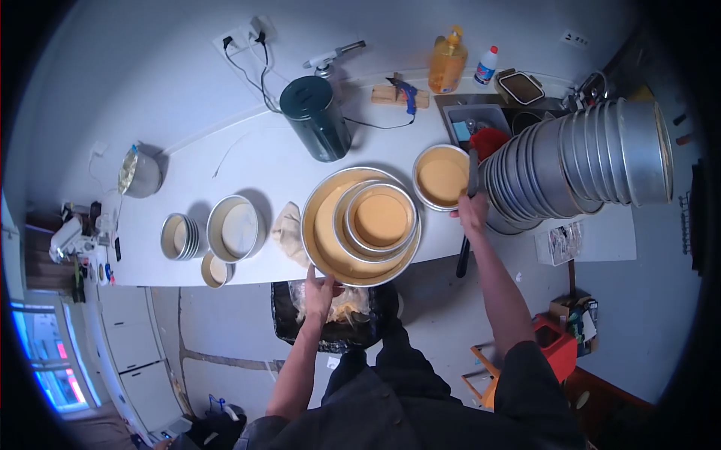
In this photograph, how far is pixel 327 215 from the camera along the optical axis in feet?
2.291

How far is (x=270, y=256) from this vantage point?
29.24 inches

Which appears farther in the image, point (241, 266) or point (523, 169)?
point (241, 266)

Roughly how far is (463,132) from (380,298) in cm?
69.0

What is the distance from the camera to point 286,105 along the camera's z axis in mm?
494

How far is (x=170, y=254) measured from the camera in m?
0.642

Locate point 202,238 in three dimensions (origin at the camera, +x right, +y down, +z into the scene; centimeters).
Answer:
(-54.5, 7.2, 69.8)

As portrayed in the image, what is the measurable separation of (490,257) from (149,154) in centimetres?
128.1

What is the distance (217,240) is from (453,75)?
98.4 centimetres

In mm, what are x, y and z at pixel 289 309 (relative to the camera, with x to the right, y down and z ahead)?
(-309, 429, 1006)

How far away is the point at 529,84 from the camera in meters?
0.597

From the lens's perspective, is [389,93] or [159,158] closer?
[389,93]

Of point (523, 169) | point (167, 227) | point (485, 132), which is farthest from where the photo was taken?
point (485, 132)

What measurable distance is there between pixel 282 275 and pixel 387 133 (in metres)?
0.605

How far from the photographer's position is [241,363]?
1414 millimetres

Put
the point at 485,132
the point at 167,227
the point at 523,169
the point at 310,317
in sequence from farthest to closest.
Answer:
the point at 485,132
the point at 167,227
the point at 310,317
the point at 523,169

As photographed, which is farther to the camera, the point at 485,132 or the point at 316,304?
the point at 485,132

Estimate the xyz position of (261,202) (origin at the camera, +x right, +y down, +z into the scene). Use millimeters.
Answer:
(-309, -54, 719)

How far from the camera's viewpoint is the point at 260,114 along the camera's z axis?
78.9cm

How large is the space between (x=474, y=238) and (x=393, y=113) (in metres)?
0.495

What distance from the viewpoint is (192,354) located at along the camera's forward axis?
143.6 centimetres

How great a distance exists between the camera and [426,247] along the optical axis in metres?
0.652

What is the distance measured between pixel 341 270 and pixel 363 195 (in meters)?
0.226
